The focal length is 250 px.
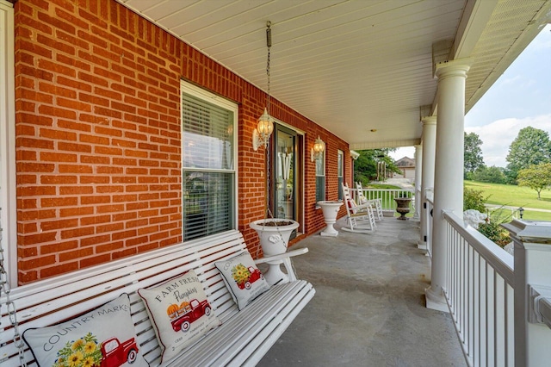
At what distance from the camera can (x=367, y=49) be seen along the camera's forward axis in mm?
2393

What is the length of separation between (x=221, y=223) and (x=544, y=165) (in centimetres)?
307

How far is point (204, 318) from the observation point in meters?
1.58

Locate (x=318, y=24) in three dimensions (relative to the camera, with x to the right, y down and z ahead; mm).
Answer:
(344, -1257, 2018)

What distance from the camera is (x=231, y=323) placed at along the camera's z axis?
1.64 metres

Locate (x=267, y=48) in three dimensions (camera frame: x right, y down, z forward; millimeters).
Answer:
(-78, -1283, 2428)

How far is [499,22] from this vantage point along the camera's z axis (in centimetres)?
176

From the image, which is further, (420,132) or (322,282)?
(420,132)

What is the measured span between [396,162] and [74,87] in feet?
106

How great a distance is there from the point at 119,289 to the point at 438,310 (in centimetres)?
264

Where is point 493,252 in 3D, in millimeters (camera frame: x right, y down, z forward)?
(982, 312, 1146)

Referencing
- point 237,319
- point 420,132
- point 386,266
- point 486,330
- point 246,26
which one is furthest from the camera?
point 420,132

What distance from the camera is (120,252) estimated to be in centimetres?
183

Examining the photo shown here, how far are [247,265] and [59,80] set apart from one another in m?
1.77

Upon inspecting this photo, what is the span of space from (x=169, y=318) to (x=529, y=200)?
122 inches

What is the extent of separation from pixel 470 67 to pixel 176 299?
3129mm

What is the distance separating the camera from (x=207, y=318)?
1594 mm

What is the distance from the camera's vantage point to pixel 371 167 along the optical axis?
17984 millimetres

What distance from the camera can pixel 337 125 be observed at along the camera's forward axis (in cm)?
596

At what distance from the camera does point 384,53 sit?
8.10 ft

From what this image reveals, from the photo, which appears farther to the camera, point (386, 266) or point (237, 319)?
point (386, 266)

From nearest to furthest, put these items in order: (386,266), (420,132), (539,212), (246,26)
(246,26) → (539,212) → (386,266) → (420,132)

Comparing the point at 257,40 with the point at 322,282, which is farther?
the point at 322,282
